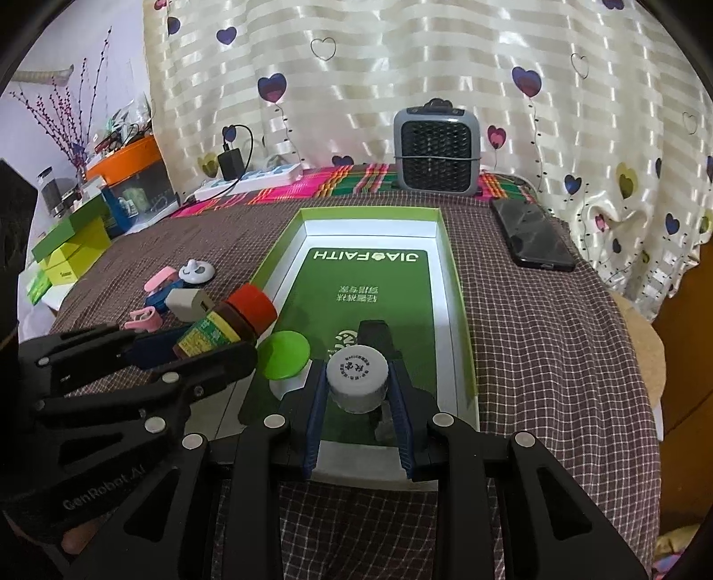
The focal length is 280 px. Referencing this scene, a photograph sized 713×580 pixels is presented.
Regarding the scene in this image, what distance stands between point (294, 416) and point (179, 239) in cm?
41.5

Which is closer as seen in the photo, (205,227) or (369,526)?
(369,526)

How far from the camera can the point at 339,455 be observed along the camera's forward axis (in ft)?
0.416

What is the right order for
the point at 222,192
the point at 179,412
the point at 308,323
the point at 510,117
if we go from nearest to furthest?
the point at 179,412 < the point at 308,323 < the point at 510,117 < the point at 222,192

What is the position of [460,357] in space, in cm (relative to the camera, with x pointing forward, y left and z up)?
(14.6, -6.1, -3.3)

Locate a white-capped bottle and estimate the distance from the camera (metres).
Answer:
(355, 373), 0.107 metres

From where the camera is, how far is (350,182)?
43.8cm

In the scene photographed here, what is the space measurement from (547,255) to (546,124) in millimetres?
347

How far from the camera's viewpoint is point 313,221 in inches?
10.94

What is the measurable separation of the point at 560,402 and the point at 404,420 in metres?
0.123

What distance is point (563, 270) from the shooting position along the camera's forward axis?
211 millimetres

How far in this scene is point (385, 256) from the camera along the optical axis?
253mm

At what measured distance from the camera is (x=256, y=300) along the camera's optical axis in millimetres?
134

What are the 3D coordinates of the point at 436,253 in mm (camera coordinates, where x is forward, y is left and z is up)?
(251, -77, 44)

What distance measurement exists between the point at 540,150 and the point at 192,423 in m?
0.626

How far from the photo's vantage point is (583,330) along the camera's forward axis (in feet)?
0.512

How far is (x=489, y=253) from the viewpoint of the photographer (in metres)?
0.244

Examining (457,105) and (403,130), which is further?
(457,105)
